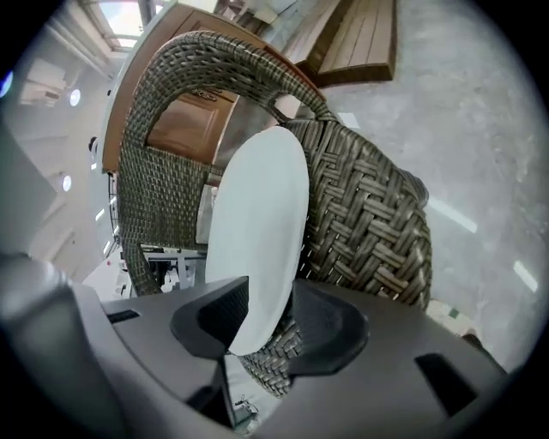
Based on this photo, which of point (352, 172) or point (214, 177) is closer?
point (352, 172)

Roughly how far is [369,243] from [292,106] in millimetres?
706

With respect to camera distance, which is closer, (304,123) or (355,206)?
(355,206)

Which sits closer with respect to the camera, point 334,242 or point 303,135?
point 334,242

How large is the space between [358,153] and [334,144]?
2.1 centimetres

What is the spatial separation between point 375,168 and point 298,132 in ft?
0.277

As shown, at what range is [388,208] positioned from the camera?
58 millimetres

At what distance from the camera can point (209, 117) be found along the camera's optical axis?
32.1cm

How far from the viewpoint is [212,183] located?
33.0 centimetres

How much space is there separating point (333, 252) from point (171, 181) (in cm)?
37.9

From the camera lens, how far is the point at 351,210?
0.074 m

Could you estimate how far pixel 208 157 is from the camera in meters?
0.373

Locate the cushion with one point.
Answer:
[256,214]

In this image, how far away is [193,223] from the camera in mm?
341

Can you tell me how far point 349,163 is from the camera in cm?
7.7

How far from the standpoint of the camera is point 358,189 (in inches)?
2.83

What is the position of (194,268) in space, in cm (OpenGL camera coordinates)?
(-77.4, -50.6, -110.0)

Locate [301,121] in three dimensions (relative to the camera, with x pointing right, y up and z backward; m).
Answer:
(0.030, 0.105, -0.121)
